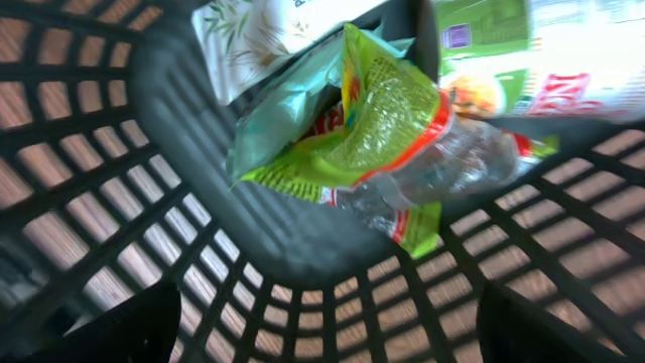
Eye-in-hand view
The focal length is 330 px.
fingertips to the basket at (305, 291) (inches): 7.2
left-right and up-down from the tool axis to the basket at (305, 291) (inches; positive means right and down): (-0.6, 5.0)
